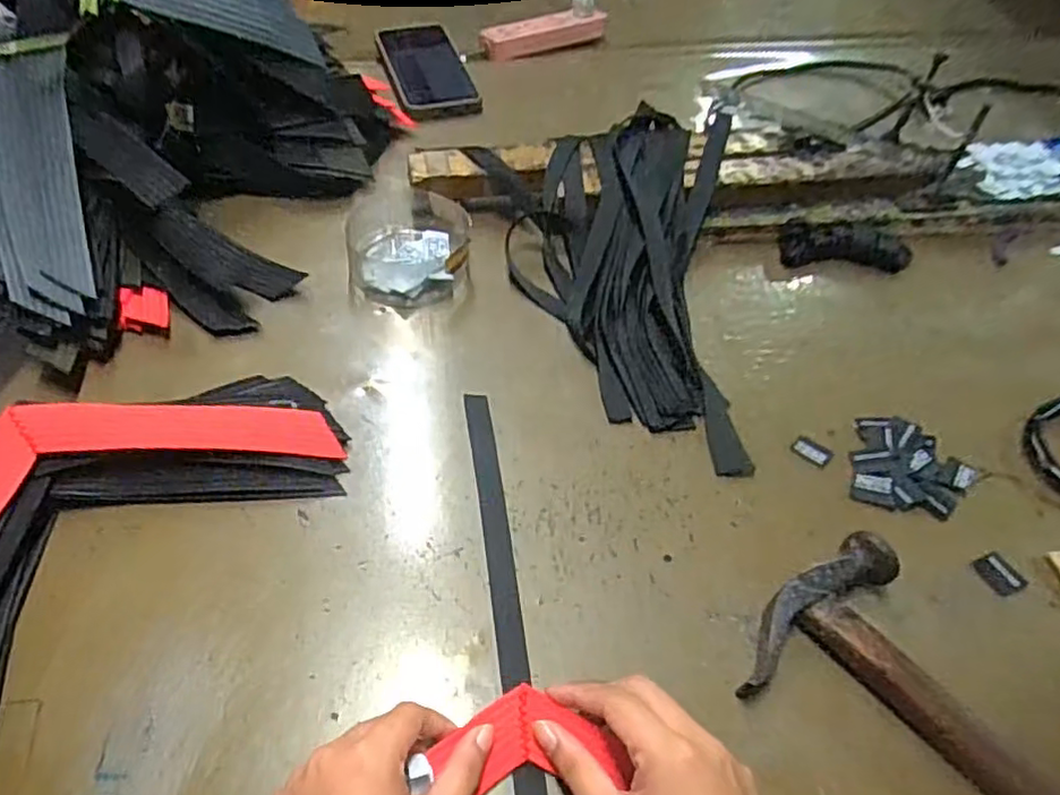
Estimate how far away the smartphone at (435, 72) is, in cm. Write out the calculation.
Edges: (404, 26), (448, 117)
True size parallel to the image plane: about 10.7 cm
Apparent size = sqrt((448 - 404)^2 + (117 - 26)^2) = 101 px
Focal length: about 680 px
Distance from the camera = focal length * true size / apparent size = 680 * 10.7 / 101 = 72.0 cm
